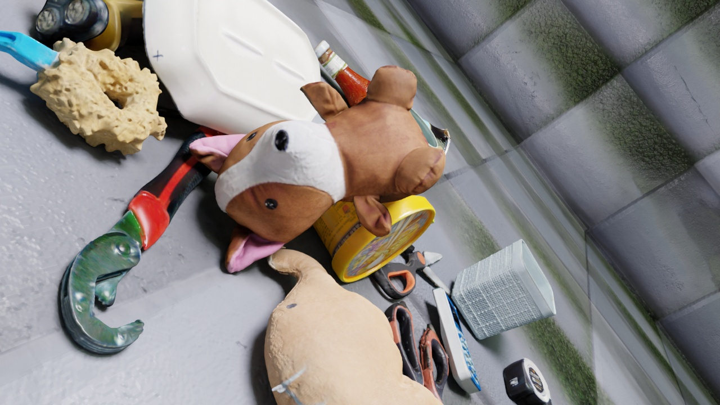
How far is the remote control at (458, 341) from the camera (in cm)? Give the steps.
Edges: (438, 288), (470, 393)
Actual size across the view ≈ 13.1 cm
Apparent size = sqrt((470 - 438)^2 + (393 - 288)^2) = 110 px
Focal length ≈ 520 px
Depth = focal length * actual size / apparent size = 520 * 13.1 / 110 = 61.9 cm
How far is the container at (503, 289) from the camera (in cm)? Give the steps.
Edges: (462, 317), (544, 273)
Actual size across the view ≈ 12.7 cm
Apparent size = sqrt((544 - 462)^2 + (317 - 273)^2) = 93 px
Depth = focal length * actual size / apparent size = 520 * 12.7 / 93 = 71.0 cm
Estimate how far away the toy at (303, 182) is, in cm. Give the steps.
Edges: (226, 213), (445, 146)
Actual size across the view ≈ 19.0 cm
Apparent size = sqrt((445 - 226)^2 + (213 - 146)^2) = 229 px
Depth = focal length * actual size / apparent size = 520 * 19.0 / 229 = 43.1 cm
